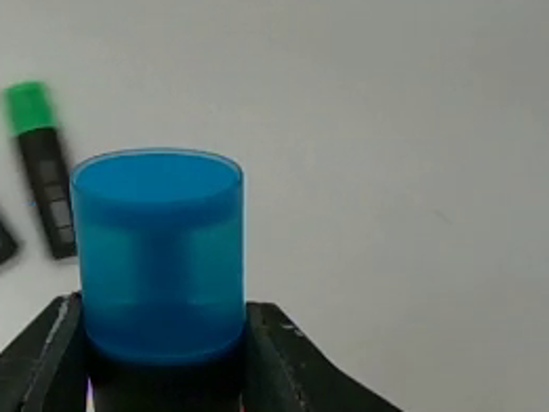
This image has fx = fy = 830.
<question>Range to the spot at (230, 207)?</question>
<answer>122 millimeters</answer>
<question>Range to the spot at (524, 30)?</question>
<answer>569 millimeters</answer>
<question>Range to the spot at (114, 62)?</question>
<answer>485 millimeters</answer>
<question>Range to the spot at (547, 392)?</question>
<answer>459 millimeters</answer>
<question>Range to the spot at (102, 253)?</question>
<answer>118 millimeters</answer>
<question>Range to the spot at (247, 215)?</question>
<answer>461 millimeters</answer>
